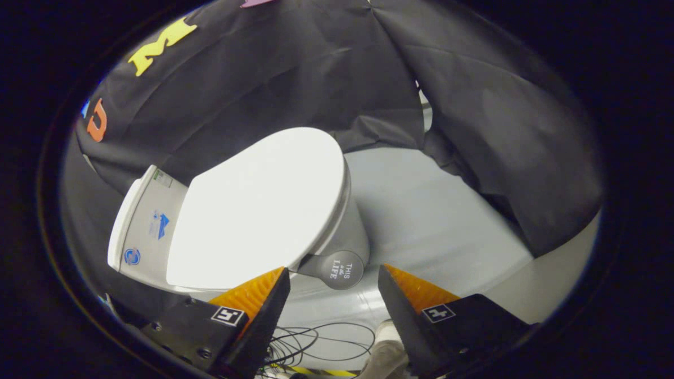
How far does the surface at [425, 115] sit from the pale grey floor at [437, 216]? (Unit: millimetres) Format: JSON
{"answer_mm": 490}

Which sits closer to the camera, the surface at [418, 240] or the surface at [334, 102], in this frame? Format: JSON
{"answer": "surface at [418, 240]"}

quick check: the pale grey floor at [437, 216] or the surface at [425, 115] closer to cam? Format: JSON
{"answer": "pale grey floor at [437, 216]"}

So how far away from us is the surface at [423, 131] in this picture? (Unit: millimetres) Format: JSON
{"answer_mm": 691}

